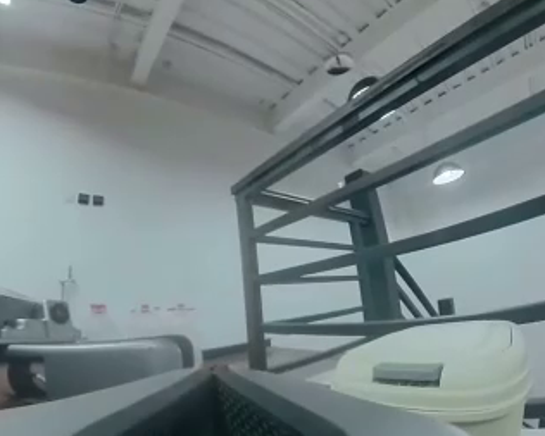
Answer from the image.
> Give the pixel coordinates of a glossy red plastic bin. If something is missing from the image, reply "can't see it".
can't see it
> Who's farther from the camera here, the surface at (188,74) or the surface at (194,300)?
surface at (188,74)
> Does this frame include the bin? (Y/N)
Y
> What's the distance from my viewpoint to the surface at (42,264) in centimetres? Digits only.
153
